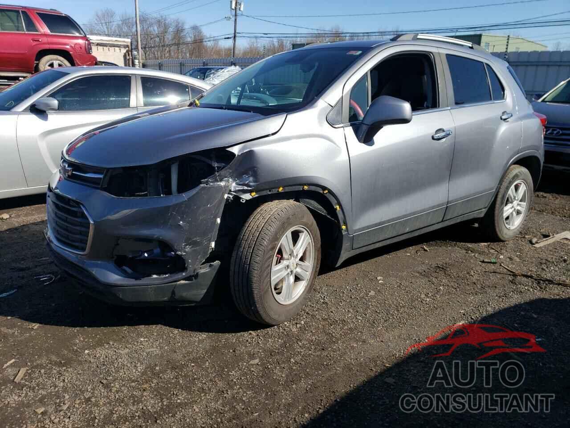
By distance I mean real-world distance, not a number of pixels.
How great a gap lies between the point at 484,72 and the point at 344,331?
2.99 metres

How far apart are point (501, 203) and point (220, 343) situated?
323 cm

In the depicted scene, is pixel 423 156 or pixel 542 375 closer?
pixel 542 375

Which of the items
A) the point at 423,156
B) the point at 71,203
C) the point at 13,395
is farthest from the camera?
the point at 423,156

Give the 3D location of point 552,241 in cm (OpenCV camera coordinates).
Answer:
(286, 29, 527)

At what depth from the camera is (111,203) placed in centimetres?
290

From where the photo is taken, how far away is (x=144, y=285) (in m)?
2.90

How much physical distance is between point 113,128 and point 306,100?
1368mm

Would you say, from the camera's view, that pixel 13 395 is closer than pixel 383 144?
Yes

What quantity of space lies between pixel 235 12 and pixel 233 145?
49222mm

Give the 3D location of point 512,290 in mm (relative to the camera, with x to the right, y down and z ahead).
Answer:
(1855, 623, 4031)

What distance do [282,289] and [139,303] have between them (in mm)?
926

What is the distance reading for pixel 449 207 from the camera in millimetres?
4340

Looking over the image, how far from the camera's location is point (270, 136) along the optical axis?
10.3ft

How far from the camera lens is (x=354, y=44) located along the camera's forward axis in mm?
4043

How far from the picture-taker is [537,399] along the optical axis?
2.65 meters

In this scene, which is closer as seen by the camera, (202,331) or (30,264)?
(202,331)

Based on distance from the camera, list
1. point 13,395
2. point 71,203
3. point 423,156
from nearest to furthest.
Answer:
point 13,395, point 71,203, point 423,156

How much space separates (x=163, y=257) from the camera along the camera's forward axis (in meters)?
2.94

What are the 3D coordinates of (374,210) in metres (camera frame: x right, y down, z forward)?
(0.68, -0.03, 3.72)

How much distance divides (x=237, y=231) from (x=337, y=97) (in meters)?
1.20

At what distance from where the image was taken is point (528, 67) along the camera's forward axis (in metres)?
16.7

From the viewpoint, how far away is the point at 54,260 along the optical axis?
10.7 feet
